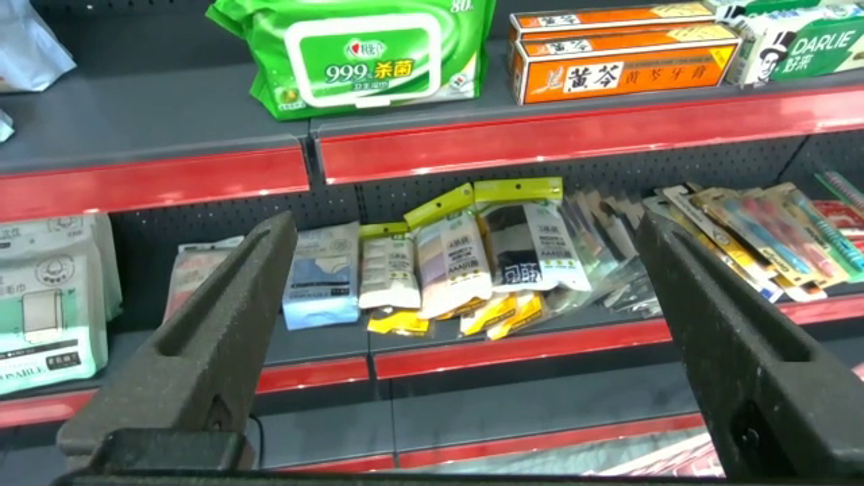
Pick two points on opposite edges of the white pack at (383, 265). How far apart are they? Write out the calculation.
Physical span ≈ 8.5 cm
Edge pixels: (362, 265), (413, 265)
Span in pixels = 413 − 362 = 51 px
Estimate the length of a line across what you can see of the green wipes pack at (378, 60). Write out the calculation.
Physical span ≈ 18.2 cm
Edge pixels: (255, 60), (483, 60)
Span in pixels = 483 − 255 = 228 px
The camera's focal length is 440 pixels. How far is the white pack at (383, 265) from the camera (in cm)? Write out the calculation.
Distance from the camera = focal length × physical span / span in pixels = 440 × 8.5 / 51 = 73.3 cm
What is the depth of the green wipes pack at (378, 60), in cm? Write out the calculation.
Distance from the camera = focal length × physical span / span in pixels = 440 × 18.2 / 228 = 35.1 cm
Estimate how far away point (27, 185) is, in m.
0.374
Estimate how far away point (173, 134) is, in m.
0.385
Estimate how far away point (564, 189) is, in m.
0.818
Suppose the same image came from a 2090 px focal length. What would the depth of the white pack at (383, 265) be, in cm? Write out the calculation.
Distance from the camera = focal length × physical span / span in pixels = 2090 × 8.5 / 51 = 348.3 cm
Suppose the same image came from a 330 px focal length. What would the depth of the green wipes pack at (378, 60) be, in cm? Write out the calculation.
Distance from the camera = focal length × physical span / span in pixels = 330 × 18.2 / 228 = 26.3 cm
